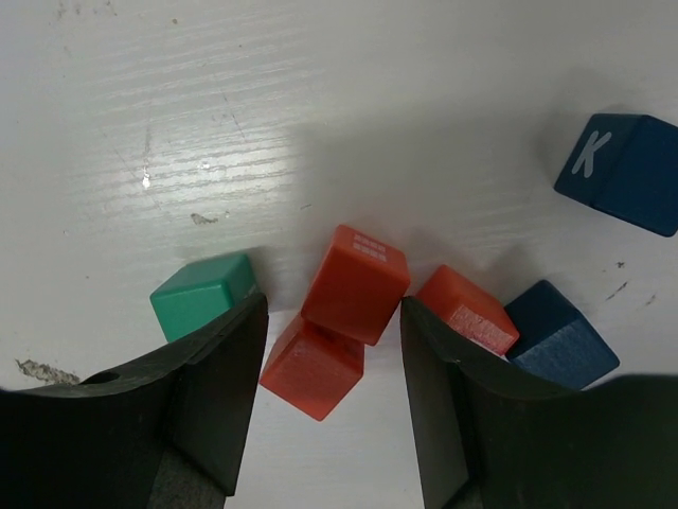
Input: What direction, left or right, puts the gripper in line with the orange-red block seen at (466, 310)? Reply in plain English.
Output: The orange-red block seen at (466, 310) lies to the gripper's right.
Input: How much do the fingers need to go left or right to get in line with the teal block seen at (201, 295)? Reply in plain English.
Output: The lateral move that lines the hand up with the teal block seen at (201, 295) is 5 centimetres left.
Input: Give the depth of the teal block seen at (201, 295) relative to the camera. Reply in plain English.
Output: From the viewpoint of this photo, the teal block seen at (201, 295) is 15 centimetres away.
